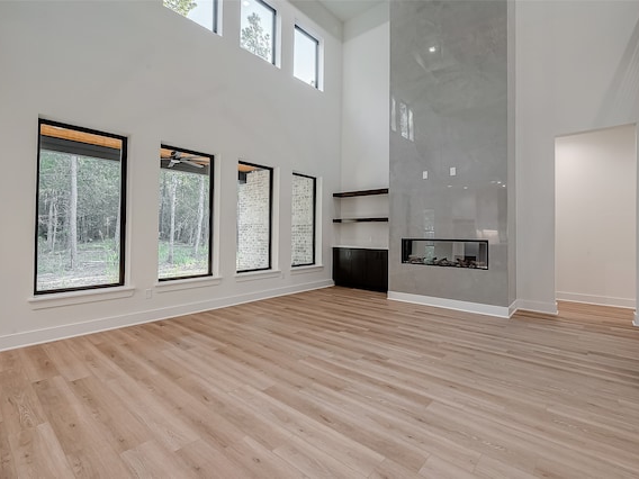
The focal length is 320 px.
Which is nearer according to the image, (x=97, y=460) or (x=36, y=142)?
(x=97, y=460)

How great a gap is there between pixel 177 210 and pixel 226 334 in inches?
79.5

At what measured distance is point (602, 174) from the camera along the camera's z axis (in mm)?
5156

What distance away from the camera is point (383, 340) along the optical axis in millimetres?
3431

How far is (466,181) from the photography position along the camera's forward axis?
4.82 metres

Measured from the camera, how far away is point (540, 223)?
4738mm

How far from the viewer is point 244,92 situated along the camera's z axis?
17.4 feet

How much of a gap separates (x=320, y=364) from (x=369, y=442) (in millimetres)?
1085

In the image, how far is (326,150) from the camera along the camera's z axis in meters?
6.90

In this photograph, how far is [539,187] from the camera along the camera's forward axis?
15.5 ft

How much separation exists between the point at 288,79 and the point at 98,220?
4.06 metres

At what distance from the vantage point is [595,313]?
462 centimetres

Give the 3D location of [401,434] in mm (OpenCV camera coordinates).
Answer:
(454, 1083, 1790)

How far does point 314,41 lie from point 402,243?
188 inches

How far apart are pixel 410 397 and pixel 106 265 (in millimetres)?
3717

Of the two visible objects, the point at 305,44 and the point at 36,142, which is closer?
the point at 36,142

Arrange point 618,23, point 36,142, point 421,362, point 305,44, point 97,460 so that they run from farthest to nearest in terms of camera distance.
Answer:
1. point 305,44
2. point 618,23
3. point 36,142
4. point 421,362
5. point 97,460

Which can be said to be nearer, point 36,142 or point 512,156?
point 36,142

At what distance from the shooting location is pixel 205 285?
189 inches

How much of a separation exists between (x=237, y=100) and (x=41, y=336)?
4004 mm

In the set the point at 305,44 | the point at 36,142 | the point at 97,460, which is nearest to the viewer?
the point at 97,460

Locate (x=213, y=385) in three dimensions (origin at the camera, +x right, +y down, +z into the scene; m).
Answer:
(-0.78, 1.07, 2.40)

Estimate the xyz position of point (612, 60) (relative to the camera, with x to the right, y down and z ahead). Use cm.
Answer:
(389, -238, 422)
